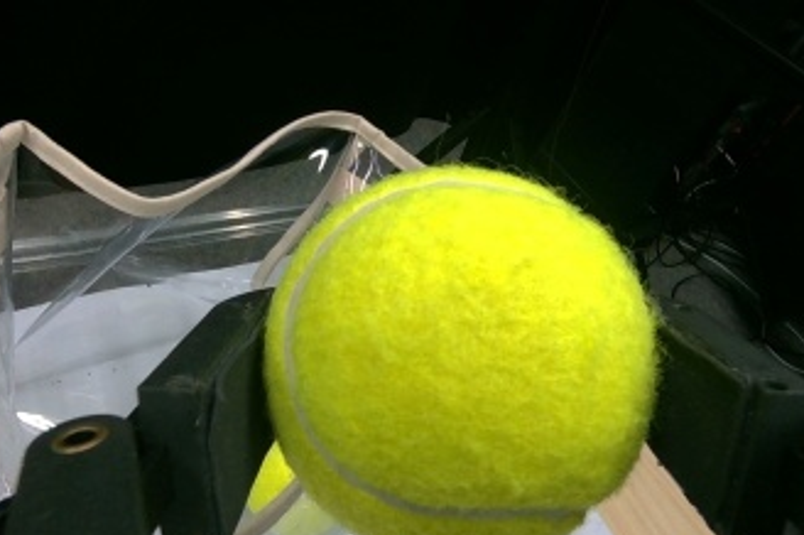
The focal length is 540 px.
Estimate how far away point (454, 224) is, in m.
0.07
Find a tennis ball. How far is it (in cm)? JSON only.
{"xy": [462, 320], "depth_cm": 7.0}
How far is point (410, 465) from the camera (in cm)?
7.1
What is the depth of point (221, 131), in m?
1.19
